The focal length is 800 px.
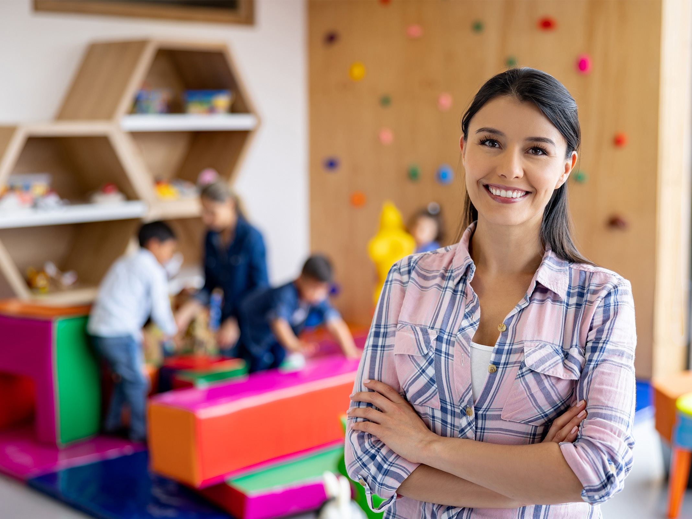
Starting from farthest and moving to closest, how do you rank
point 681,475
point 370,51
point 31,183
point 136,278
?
1. point 370,51
2. point 31,183
3. point 136,278
4. point 681,475

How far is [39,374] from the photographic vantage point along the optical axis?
3.48m

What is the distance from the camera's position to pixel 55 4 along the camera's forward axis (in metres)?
4.55

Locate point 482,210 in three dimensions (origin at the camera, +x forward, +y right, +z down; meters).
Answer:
(1.23, 0.21, -0.08)

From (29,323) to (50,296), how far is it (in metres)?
0.86

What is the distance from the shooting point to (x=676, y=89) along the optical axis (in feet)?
13.6

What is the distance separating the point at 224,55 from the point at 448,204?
5.51 feet

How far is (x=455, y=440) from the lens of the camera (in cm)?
120

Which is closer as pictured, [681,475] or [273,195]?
[681,475]

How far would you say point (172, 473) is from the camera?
114 inches

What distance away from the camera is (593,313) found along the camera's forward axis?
3.87 feet

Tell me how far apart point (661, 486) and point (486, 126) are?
2.36 m

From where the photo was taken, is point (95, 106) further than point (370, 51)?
No

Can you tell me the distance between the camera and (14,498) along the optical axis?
2987 millimetres

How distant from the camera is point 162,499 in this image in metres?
2.90

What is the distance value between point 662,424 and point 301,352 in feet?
4.91

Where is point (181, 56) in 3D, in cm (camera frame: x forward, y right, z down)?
(509, -105, -129)

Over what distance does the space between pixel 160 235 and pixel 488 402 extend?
2684 millimetres

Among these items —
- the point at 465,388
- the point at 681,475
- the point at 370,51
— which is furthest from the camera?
the point at 370,51

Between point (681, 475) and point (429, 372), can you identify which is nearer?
point (429, 372)

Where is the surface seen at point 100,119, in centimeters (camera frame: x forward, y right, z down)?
(441, -136, -77)

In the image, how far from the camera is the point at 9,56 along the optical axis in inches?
175

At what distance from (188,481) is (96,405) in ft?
3.29
